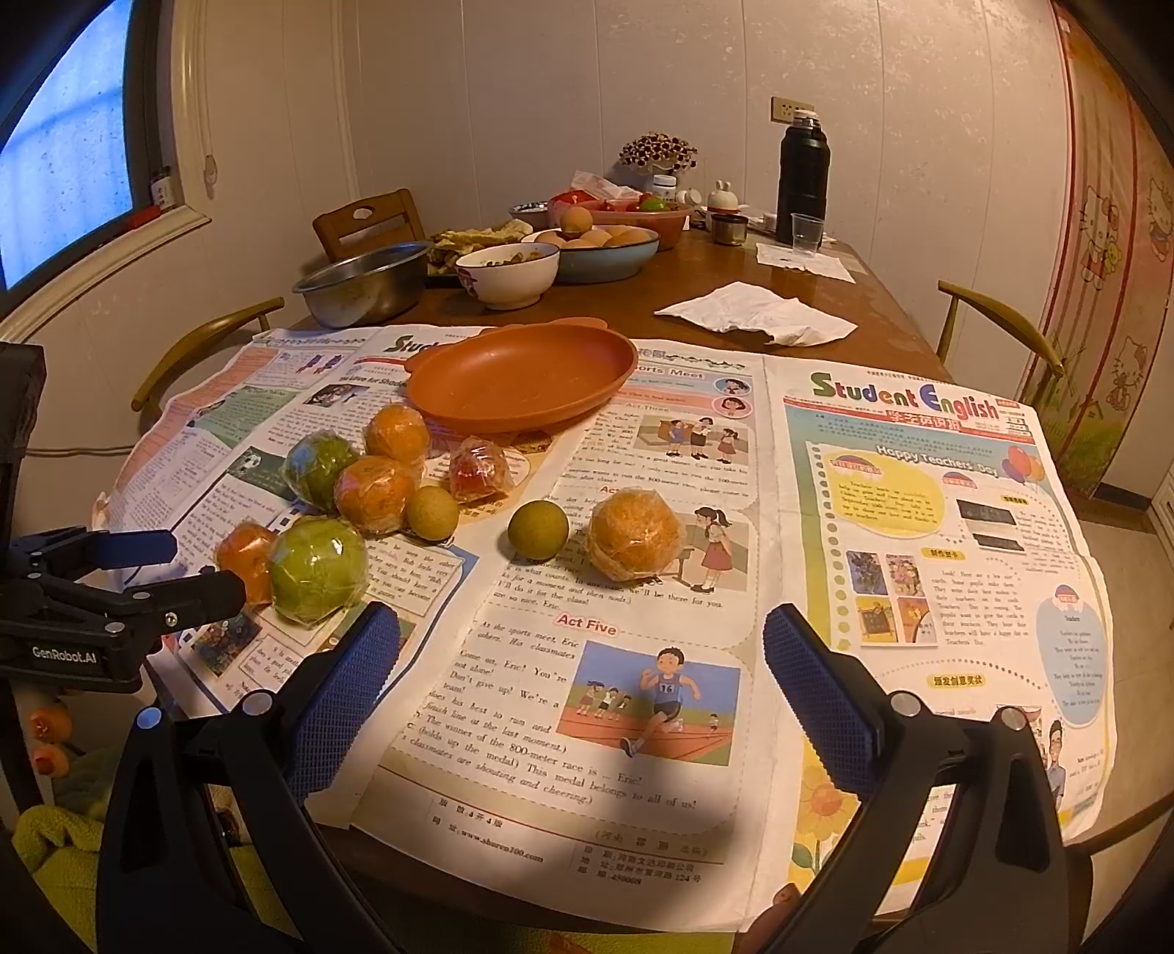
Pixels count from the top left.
Hey, how wide's the green fruit @ (x=540, y=528)? In centimetres, please. Leave out the unit. 2.7
Please tell me the depth of the green fruit @ (x=540, y=528) as seen from the camera. In centimetres, please. Leave out the unit. 19.2
Can you see whether the orange bear-eared plate @ (x=515, y=376) or the newspaper @ (x=580, y=743) is farther from the camera? orange bear-eared plate
